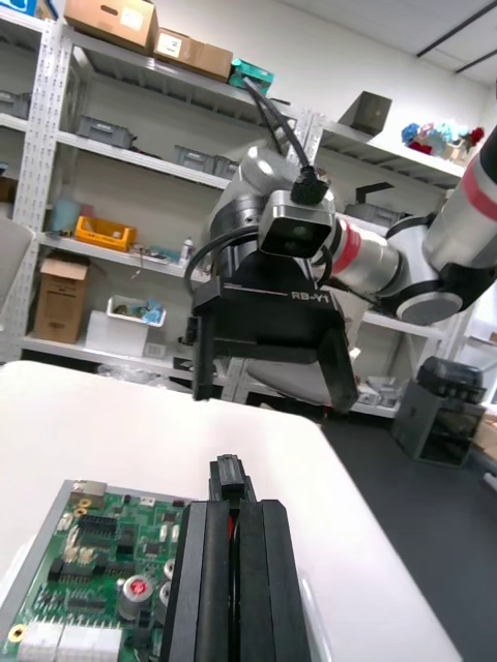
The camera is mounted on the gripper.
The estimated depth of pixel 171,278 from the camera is 290 cm.
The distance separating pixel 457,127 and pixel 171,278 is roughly 230 cm.
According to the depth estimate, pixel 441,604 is 150 cm from the camera.
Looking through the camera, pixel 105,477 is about 59 cm away.
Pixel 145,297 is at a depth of 288 cm.
